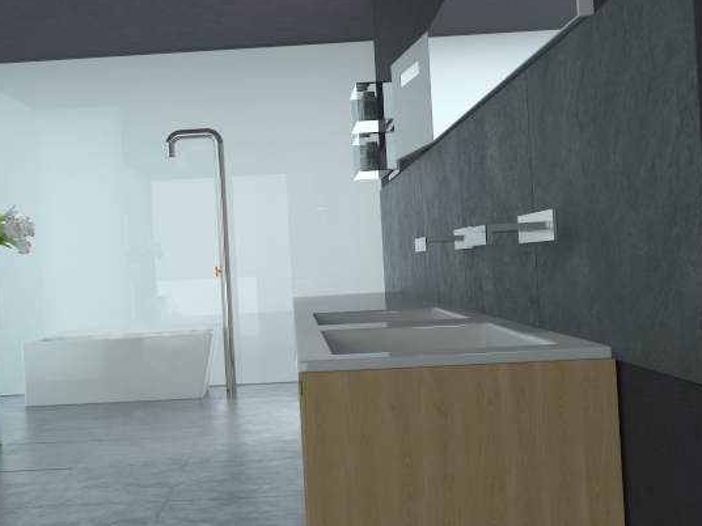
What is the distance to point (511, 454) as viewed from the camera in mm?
2749

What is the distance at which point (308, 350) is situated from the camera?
3.08 meters

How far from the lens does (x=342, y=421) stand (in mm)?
2729

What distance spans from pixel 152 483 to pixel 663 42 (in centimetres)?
550

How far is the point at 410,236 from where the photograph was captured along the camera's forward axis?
23.1 feet

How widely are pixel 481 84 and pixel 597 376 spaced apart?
1.69m

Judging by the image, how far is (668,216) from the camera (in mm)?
2305

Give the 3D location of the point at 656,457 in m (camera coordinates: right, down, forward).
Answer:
(0.64, 0.41, 2.53)

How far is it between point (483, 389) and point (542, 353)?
0.52ft

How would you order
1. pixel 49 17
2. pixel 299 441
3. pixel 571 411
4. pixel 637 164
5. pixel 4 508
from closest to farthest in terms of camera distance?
pixel 637 164 → pixel 571 411 → pixel 4 508 → pixel 299 441 → pixel 49 17

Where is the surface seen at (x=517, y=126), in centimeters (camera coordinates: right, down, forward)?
(52, -43, 368)

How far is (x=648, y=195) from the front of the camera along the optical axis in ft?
7.93

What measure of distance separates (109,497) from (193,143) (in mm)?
6787

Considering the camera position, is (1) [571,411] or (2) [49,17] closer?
(1) [571,411]

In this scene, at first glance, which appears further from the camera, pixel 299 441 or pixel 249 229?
pixel 249 229

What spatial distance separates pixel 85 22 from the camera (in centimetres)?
1114

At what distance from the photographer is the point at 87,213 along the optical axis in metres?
12.9

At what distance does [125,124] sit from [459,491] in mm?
10732

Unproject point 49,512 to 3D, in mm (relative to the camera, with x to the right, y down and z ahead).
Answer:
(-1685, 1397, 6377)

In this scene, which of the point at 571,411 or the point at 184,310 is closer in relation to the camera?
the point at 571,411

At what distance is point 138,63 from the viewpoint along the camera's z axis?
42.3 feet

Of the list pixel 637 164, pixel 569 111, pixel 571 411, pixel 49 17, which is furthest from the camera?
pixel 49 17

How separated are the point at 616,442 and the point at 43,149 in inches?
433
